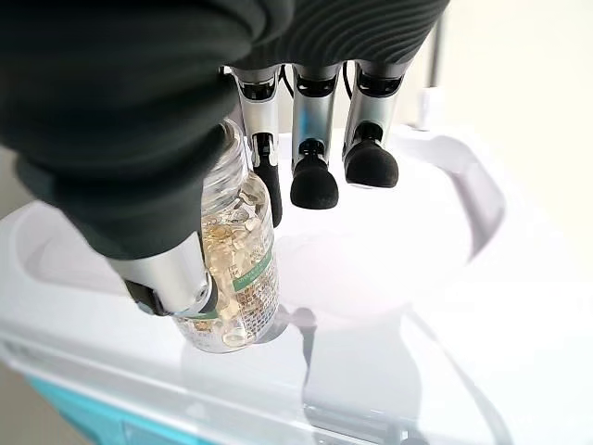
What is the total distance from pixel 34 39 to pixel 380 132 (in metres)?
0.100

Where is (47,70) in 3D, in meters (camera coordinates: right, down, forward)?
(-0.030, -0.019, 0.034)

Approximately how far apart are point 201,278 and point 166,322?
17.5cm

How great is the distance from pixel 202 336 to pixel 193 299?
0.181 ft

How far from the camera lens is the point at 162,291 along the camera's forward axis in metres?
0.071

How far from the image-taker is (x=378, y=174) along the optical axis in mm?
105

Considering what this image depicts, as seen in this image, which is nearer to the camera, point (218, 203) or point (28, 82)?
point (28, 82)

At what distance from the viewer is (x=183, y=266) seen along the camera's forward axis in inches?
2.79

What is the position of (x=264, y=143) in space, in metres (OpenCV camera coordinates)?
(-0.012, -0.036, 0.122)

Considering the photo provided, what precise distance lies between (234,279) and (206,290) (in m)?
0.021

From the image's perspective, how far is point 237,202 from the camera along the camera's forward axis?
0.329 ft

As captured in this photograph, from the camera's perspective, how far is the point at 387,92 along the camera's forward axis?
0.097m

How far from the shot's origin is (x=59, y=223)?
1.300 feet

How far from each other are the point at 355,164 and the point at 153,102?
0.079 m

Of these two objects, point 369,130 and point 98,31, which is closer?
point 98,31

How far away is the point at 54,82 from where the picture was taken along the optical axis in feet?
0.116

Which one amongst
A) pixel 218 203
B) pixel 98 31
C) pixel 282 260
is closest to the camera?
pixel 98 31

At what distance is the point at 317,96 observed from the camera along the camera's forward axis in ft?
0.343

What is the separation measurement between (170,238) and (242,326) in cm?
8.0

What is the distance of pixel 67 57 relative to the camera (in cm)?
3.3

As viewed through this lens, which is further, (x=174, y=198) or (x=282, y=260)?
(x=282, y=260)

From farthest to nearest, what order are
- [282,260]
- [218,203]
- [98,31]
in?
[282,260]
[218,203]
[98,31]

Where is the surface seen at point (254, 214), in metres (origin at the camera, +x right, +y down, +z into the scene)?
(-0.014, -0.004, 0.104)
